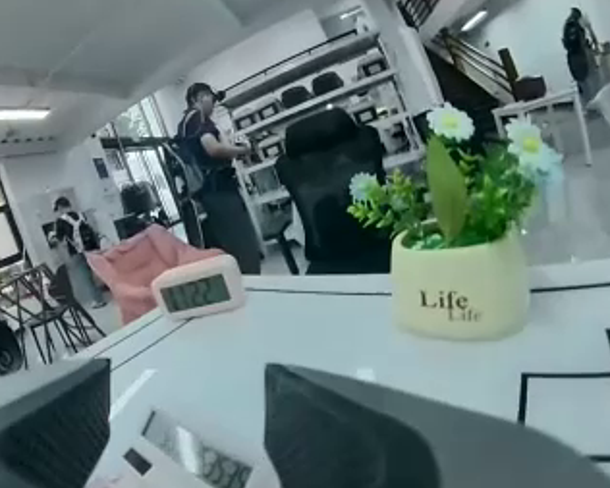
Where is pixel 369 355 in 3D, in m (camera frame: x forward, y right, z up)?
(0.263, 0.060, -0.096)

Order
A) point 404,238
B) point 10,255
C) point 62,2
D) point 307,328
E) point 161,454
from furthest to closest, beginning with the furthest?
point 10,255, point 62,2, point 307,328, point 404,238, point 161,454

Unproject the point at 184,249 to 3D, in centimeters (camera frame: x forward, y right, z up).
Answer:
(183.7, -79.4, -4.6)

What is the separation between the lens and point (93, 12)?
161.2 centimetres

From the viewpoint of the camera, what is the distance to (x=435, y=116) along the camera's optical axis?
220mm

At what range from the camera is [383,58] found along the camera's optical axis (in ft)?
9.23

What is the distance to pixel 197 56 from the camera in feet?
10.02

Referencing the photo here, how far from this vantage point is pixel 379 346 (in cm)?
27.2

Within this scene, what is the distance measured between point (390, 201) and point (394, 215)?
0.051 feet

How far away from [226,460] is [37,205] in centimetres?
474.3

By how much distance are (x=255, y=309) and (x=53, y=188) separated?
4748 mm

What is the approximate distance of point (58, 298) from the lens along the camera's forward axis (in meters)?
1.88

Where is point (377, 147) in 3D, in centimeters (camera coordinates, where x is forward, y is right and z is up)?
(138.8, 35.1, 43.8)

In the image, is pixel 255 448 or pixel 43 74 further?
pixel 43 74

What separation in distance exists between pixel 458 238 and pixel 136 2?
3.06 m

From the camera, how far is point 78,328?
6.699 feet

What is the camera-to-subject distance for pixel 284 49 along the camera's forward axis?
3699 mm

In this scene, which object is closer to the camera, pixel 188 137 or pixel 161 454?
pixel 161 454

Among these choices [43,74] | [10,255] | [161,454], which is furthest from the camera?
[10,255]

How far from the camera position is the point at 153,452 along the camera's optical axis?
0.19 meters

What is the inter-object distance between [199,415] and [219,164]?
174.7 cm

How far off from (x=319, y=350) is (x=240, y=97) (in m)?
3.26

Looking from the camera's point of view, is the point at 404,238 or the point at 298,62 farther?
the point at 298,62
